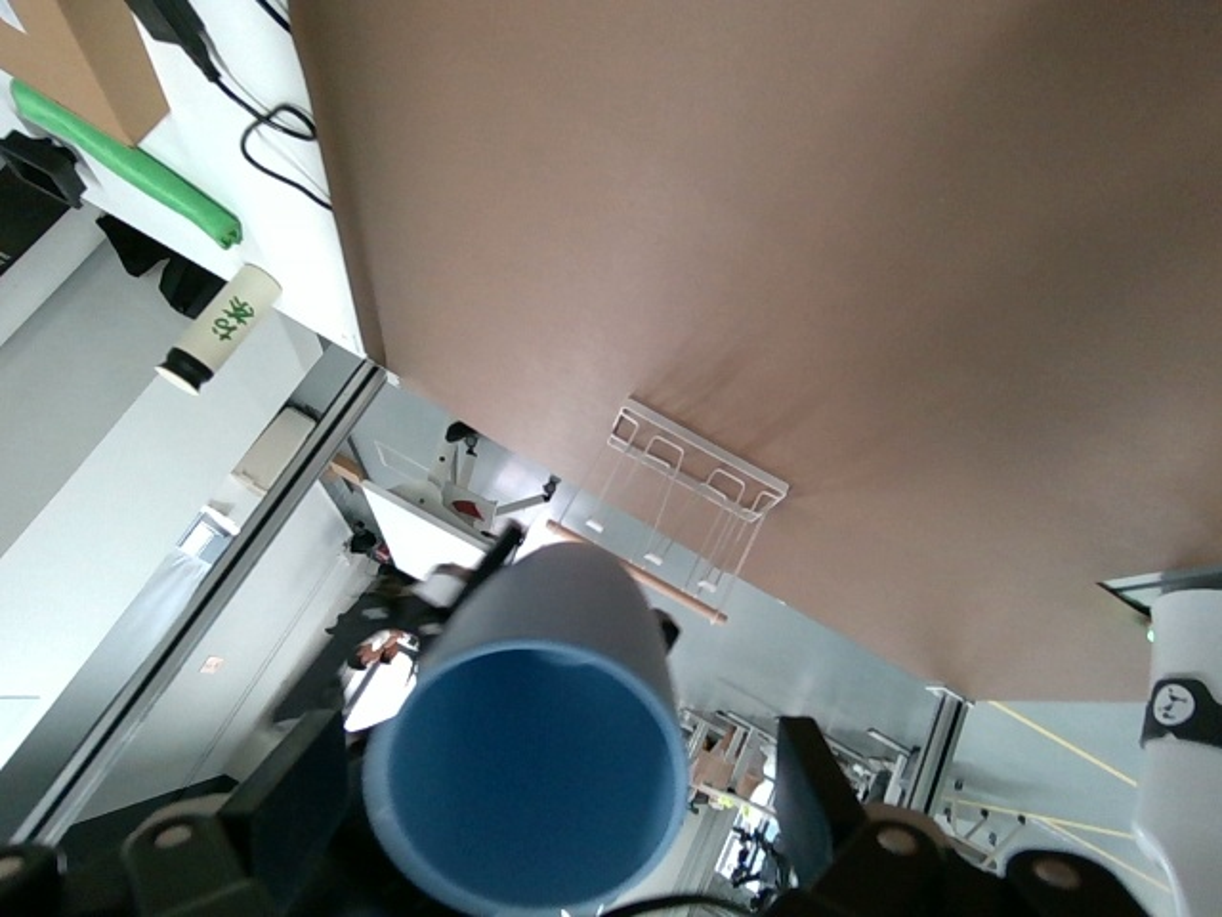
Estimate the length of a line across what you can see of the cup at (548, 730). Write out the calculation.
Actual size ~ 8.3 cm
Opposite edges: (365, 766), (672, 707)
Size in the image = sqrt((672 - 365)**2 + (766 - 707)**2) = 313 px
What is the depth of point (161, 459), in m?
2.65
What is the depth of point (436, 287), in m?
0.91
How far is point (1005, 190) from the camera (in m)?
0.44
